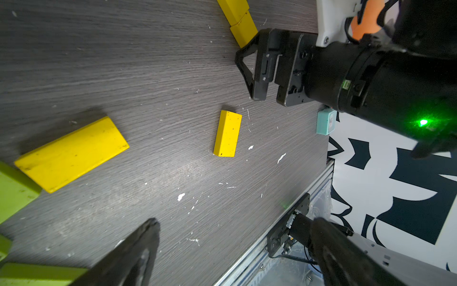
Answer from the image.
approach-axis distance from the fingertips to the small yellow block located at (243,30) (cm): 18
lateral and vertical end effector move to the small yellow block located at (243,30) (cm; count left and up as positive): -1, 11
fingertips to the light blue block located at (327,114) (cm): 43
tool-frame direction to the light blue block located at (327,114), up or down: down
